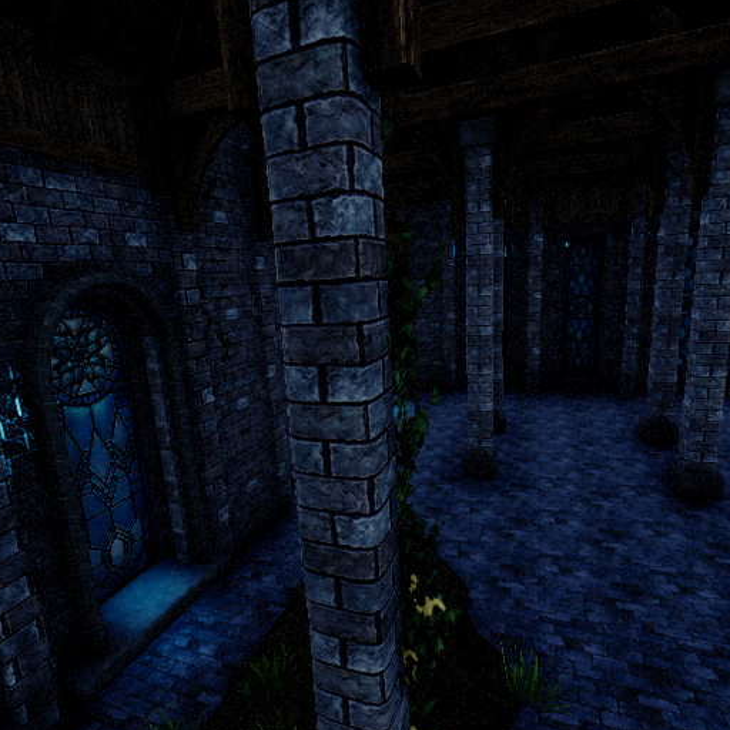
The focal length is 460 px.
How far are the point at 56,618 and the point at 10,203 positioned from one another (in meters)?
4.19

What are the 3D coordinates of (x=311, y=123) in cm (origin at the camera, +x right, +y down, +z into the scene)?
(-24, -107, 206)

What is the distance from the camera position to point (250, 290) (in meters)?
7.86

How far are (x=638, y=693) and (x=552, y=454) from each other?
685 centimetres

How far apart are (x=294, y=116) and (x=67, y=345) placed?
4.43 meters

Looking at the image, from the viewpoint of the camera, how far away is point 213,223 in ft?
22.8

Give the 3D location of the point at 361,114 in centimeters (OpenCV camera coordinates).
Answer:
(-2, -112, 209)

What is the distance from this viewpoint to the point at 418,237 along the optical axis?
17515 millimetres

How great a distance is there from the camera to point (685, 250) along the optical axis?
1089 cm

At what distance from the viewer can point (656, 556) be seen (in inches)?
283

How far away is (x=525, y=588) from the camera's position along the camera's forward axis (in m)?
6.57

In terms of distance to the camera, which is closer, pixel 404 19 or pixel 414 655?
pixel 404 19

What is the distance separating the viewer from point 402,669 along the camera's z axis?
2.84 metres

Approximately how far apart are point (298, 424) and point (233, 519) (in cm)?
580

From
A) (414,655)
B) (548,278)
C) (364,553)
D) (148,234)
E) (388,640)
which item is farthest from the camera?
(548,278)

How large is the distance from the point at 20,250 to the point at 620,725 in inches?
295

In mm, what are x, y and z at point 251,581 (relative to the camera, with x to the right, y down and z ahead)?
(-1790, 3392, 6936)

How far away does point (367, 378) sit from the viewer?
224 cm

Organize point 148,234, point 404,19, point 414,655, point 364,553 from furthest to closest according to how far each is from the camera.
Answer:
point 148,234 > point 414,655 > point 364,553 > point 404,19

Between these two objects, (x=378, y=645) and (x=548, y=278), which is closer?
(x=378, y=645)

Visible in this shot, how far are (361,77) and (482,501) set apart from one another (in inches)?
334

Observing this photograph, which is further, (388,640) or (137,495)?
(137,495)

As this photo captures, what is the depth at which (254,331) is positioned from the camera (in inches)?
314
